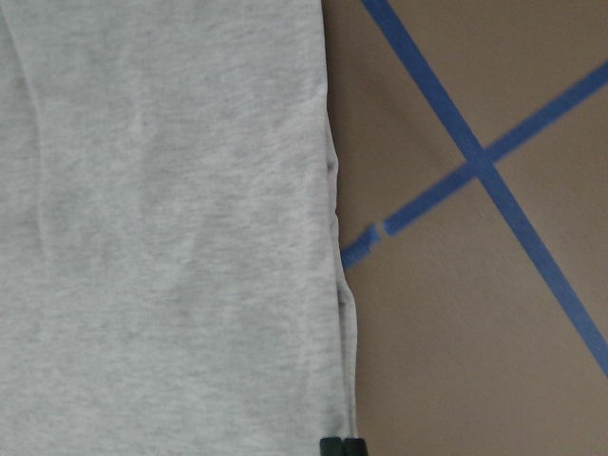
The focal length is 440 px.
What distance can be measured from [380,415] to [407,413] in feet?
0.051

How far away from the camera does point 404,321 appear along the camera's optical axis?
0.806ft

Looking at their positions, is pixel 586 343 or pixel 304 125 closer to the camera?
pixel 304 125

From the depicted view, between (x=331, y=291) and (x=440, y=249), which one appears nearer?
(x=331, y=291)

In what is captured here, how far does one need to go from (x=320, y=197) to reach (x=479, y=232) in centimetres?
9.0

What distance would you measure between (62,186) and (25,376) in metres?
0.108

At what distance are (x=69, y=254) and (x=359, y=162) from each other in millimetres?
158

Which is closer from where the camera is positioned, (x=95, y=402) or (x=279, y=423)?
(x=279, y=423)

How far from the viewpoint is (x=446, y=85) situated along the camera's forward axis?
0.724 ft

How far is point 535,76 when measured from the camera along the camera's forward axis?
0.220 m

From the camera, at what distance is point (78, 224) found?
0.226 metres

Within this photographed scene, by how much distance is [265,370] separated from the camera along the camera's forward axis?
216 mm

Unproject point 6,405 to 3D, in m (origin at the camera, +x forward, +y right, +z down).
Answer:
(0.241, -0.165, 0.098)

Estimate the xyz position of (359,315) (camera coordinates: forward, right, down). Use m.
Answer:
(0.244, 0.030, 0.050)

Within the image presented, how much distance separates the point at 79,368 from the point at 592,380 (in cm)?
28.9

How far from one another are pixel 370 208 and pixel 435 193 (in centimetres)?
3.5

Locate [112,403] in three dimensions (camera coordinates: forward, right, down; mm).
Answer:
(232, -102, 94)

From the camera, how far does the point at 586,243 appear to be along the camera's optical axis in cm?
23.8

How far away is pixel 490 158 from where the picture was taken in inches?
8.96

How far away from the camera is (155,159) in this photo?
0.219 metres

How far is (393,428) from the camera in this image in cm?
25.8
